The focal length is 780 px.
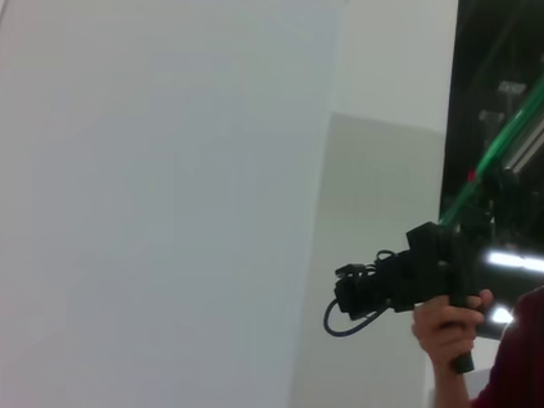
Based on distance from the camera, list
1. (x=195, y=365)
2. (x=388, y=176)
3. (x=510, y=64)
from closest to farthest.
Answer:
1. (x=195, y=365)
2. (x=388, y=176)
3. (x=510, y=64)

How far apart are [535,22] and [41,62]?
13.918 feet

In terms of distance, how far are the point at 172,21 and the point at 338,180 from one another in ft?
3.914

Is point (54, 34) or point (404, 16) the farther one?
point (404, 16)

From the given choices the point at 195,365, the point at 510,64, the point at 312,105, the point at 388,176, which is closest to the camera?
the point at 195,365

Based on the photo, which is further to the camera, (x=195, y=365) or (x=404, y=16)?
(x=404, y=16)

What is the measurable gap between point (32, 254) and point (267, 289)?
24.8 centimetres

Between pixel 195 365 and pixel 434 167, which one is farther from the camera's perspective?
pixel 434 167

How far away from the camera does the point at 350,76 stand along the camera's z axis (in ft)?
7.360

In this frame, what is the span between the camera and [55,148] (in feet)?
2.865

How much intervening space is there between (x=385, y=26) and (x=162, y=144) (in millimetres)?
1566

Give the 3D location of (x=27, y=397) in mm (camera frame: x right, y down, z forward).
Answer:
(-235, 187, 768)

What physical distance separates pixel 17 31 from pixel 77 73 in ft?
0.272

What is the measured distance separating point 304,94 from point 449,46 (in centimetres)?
148.4

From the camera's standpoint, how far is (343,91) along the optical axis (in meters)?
2.222

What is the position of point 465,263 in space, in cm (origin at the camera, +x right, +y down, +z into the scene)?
(21.0, 6.5, 84.3)

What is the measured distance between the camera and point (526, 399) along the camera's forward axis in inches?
41.35

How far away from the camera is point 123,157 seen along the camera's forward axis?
0.886 metres

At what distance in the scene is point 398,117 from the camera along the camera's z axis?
221.4cm

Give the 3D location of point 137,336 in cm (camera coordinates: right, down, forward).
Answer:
(-13.8, 13.7, 81.2)

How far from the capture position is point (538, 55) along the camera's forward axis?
4.878 metres

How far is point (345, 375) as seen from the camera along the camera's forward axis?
1903mm

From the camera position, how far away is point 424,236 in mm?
837
